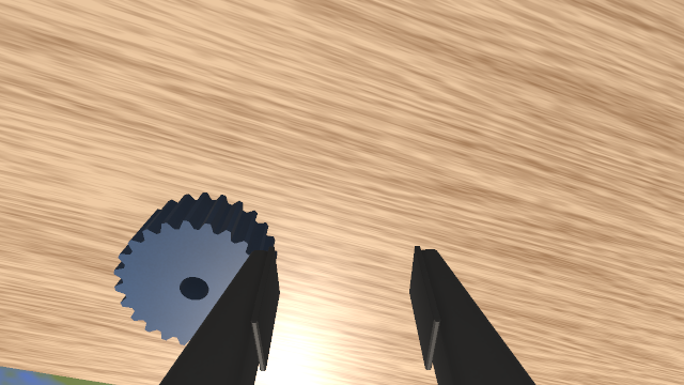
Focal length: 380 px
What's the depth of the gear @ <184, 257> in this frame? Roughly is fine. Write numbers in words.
Thirteen centimetres.
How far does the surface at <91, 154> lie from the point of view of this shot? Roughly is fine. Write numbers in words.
Fourteen centimetres.
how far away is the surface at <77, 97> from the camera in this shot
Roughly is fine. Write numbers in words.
Thirteen centimetres.
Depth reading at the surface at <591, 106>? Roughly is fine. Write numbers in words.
Fourteen centimetres.
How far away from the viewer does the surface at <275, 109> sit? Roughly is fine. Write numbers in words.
Thirteen centimetres.
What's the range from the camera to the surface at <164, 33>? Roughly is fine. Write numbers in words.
Twelve centimetres.
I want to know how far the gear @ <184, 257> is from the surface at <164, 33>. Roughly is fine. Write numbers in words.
Seven centimetres.
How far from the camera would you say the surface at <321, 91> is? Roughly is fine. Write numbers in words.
Thirteen centimetres.
